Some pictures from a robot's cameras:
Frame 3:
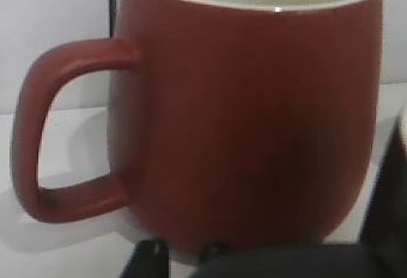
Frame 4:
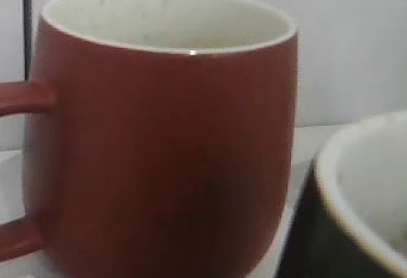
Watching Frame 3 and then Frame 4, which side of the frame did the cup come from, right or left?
right

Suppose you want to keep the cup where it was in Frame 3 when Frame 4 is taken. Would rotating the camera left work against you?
no

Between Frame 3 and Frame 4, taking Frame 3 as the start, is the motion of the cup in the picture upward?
no

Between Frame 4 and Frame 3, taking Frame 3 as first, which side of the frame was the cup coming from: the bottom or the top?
the top

